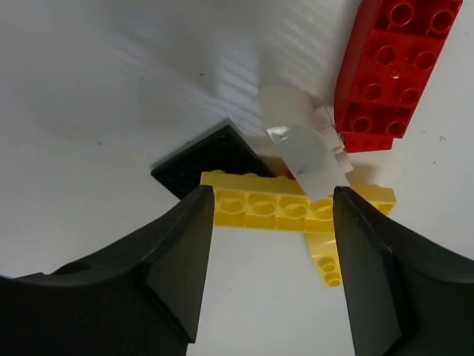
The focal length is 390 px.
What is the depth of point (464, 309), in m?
0.048
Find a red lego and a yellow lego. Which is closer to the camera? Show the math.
Red lego: pixel (402, 26), depth ≈ 13.8 cm
Yellow lego: pixel (250, 200), depth ≈ 18.4 cm
Depths: 13.8 < 18.4
Answer: red lego
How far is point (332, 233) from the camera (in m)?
0.212
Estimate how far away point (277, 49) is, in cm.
16.2
